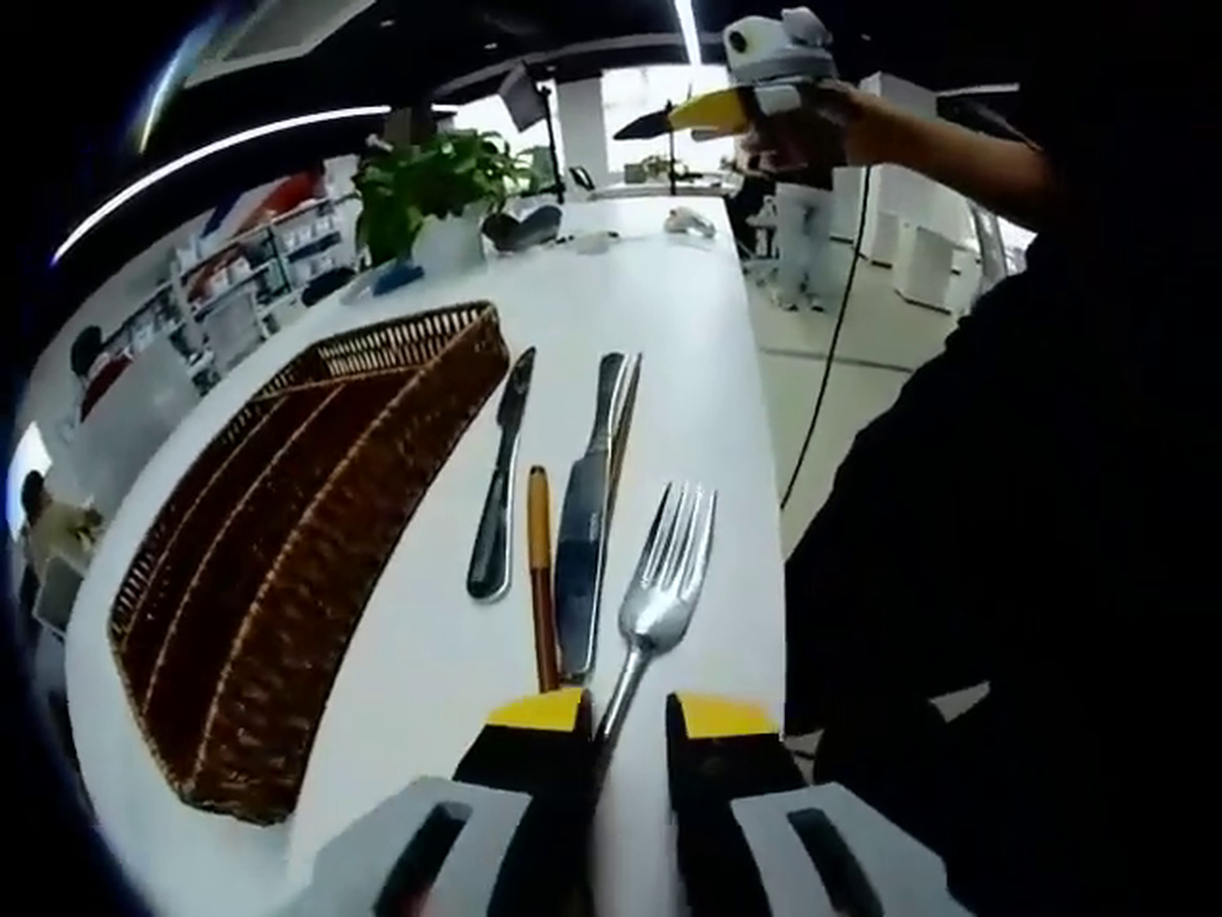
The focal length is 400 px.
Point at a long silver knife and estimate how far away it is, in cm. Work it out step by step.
Pixel: (589, 522)
Edge pixels: (561, 511), (609, 519)
Apparent span = √((609 - 561)² + (519 - 511)²) = 49 px
True span ≈ 2.1 cm
Distance = focal length × true span / apparent span = 400 × 2.1 / 49 = 17.1 cm
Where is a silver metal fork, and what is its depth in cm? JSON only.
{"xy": [657, 572], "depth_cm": 15.2}
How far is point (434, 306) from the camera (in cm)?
46.2
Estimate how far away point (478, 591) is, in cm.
15.4
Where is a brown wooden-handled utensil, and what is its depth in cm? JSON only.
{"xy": [545, 591], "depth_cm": 15.0}
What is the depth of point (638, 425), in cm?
22.5
